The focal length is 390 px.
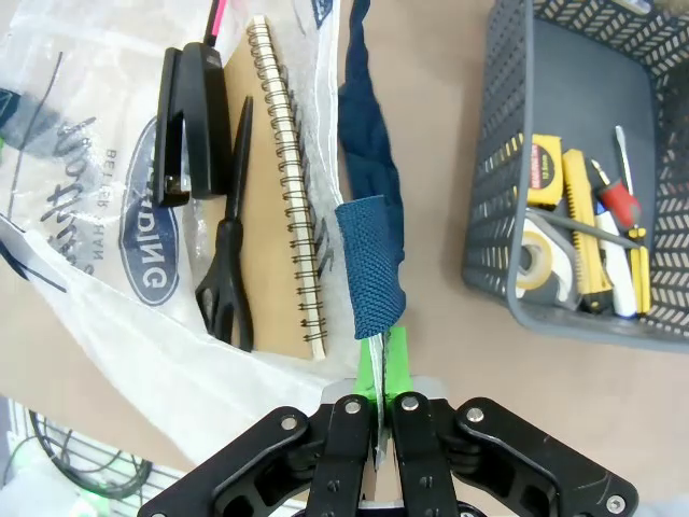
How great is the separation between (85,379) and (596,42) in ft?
2.153

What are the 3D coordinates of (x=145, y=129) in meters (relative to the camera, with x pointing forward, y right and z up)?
(0.326, -0.191, 0.130)

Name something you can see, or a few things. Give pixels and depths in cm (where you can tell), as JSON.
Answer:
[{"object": "red-handled screwdriver", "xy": [622, 194], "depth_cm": 30.3}, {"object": "tape roll", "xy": [534, 264], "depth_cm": 32.1}, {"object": "dark grey mesh basket", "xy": [495, 162]}, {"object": "spiral notebook", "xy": [273, 183]}, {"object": "black stapler", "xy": [183, 125]}]

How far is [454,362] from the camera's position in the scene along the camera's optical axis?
325 mm

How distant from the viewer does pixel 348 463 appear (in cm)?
8.2

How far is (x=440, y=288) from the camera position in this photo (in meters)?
0.324

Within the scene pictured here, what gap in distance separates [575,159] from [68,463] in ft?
2.670

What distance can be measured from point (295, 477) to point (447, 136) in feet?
0.991

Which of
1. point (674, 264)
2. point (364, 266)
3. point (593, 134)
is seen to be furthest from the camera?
point (593, 134)

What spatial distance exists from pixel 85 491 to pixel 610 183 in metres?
0.852

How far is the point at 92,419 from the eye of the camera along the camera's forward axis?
333 mm

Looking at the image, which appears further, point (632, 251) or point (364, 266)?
point (632, 251)

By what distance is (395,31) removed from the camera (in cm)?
32.2

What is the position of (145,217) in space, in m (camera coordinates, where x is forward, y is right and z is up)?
(0.325, -0.183, 0.045)

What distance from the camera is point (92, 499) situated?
476 millimetres

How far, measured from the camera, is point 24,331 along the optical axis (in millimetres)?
329

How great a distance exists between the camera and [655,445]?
327mm

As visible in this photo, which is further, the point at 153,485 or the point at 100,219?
the point at 153,485
